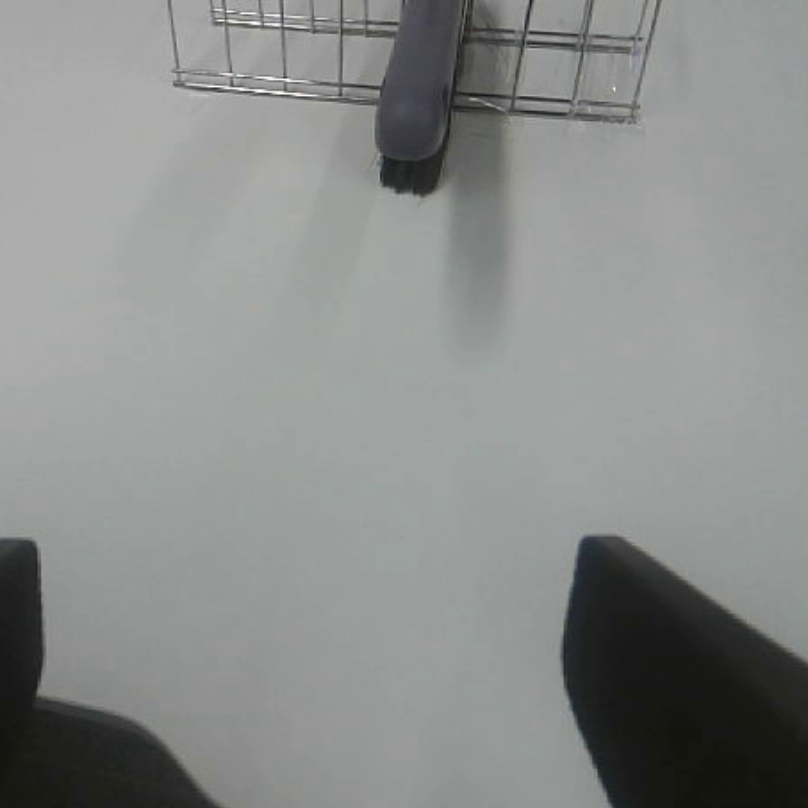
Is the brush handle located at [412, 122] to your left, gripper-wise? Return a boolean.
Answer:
false
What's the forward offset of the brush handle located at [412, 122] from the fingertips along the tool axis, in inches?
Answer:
9.9 inches
